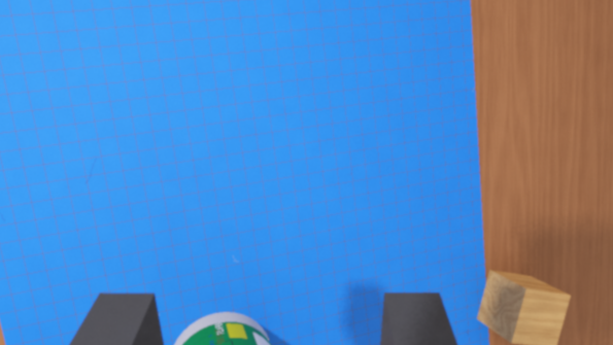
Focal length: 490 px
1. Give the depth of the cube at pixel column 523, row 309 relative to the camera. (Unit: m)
approx. 0.344 m
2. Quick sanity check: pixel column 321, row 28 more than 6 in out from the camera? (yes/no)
yes
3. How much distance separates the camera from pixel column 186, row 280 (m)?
approx. 0.316 m
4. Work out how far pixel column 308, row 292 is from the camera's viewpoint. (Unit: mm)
approx. 341 mm
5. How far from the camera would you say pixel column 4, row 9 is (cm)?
approx. 26.7 cm
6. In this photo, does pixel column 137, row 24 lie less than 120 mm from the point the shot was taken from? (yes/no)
no
